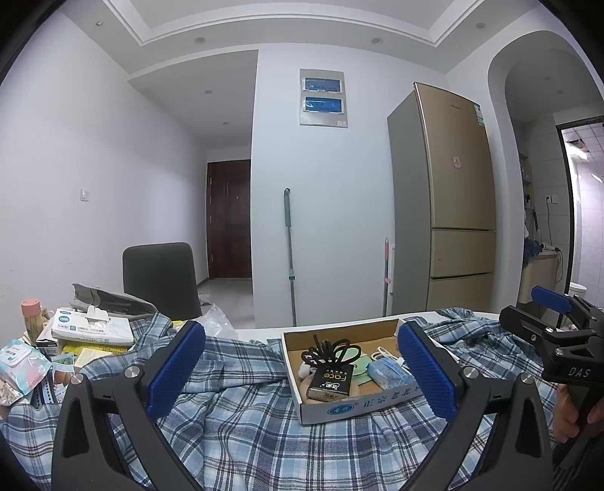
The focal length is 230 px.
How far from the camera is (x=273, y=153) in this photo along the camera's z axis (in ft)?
4.492

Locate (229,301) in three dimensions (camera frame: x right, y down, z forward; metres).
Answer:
(-0.949, 0.616, 2.922)

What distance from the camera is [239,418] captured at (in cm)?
21.6

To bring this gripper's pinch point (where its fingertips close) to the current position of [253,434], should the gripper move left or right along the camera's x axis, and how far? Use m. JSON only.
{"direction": "left", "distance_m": 0.051}

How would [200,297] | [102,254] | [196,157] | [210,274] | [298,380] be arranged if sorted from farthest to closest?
[210,274] > [196,157] > [200,297] > [102,254] > [298,380]

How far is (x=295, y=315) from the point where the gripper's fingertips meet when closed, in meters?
1.384

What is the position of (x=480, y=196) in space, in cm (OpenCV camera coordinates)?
(98.3, -32.1, 96.7)

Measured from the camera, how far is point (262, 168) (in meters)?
1.376

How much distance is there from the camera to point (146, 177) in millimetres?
1910

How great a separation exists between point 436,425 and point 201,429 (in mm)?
267

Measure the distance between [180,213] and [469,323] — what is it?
3257 millimetres

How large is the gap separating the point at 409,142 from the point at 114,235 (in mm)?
2265

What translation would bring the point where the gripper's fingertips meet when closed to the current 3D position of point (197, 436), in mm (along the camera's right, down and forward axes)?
(-108, 154, 38)

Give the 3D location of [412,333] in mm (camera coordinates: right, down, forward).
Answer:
(50, 35, 92)

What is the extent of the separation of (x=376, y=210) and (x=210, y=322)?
4.315 ft

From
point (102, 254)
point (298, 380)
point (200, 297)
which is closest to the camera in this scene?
point (298, 380)

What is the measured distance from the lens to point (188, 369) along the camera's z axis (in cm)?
8.1

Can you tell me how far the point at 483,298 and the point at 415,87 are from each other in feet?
4.131

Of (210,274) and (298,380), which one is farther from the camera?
(210,274)

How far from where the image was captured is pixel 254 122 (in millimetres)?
1333

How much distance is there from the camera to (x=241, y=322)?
2297 mm

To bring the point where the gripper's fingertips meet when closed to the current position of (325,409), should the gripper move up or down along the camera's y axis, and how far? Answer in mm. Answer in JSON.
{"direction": "down", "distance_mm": 136}

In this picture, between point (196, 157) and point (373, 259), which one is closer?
point (373, 259)

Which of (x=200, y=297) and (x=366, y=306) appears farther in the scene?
(x=200, y=297)

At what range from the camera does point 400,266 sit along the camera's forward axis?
1.396m

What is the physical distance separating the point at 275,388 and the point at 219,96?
273.9 centimetres

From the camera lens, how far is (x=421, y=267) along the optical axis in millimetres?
1115
